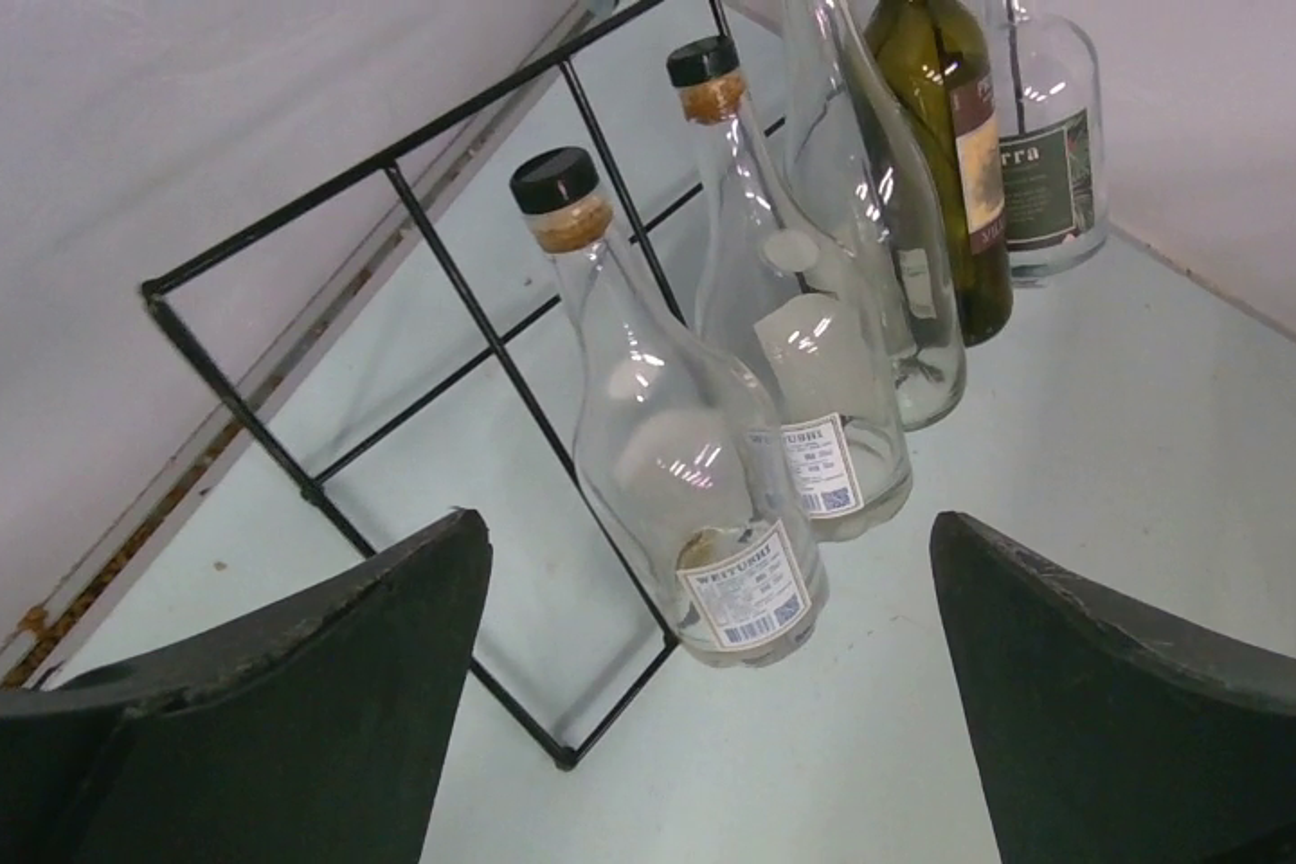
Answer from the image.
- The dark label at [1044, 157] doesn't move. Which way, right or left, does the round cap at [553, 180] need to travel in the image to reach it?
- right
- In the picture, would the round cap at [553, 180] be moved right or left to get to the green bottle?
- right
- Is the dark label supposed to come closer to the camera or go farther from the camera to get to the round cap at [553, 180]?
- closer
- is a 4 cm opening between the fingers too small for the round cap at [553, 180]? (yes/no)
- no
